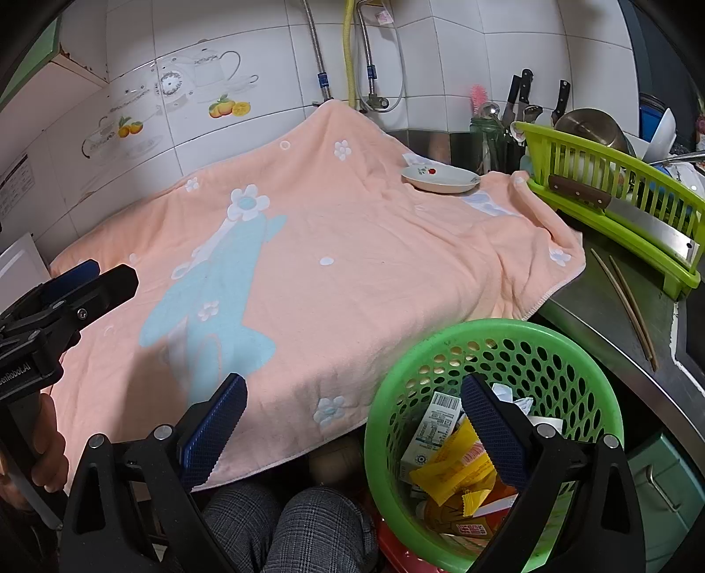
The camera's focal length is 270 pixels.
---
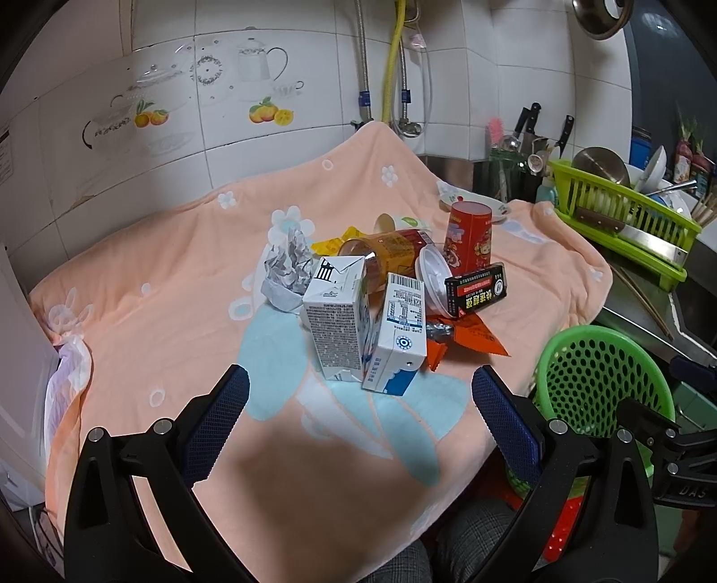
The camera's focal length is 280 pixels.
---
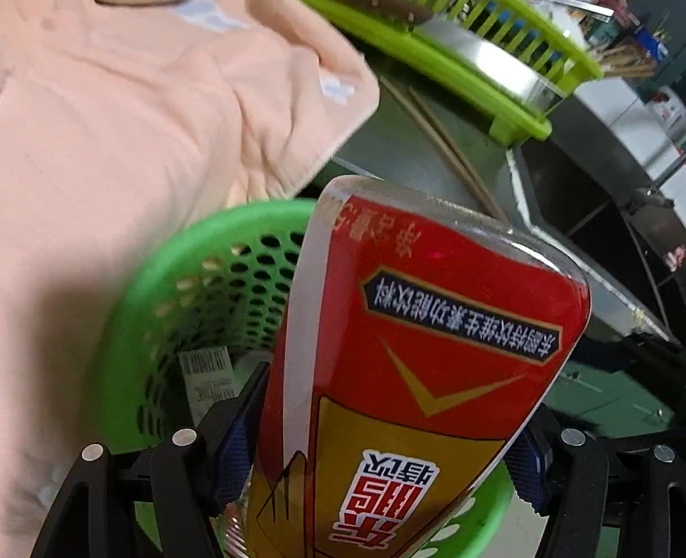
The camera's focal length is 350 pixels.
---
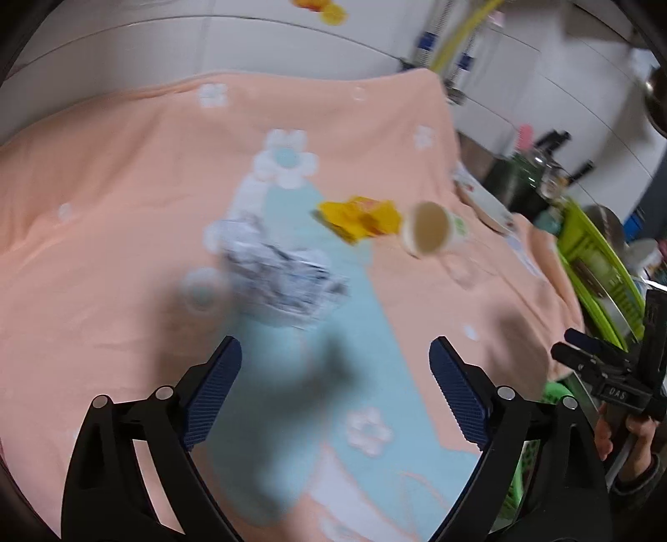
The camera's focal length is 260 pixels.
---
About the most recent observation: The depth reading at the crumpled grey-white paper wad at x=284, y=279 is 0.177 m.
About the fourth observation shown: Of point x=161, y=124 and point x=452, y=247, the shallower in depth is point x=161, y=124.
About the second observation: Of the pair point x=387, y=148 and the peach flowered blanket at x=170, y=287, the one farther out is point x=387, y=148.
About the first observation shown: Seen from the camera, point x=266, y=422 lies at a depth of 0.220 m.
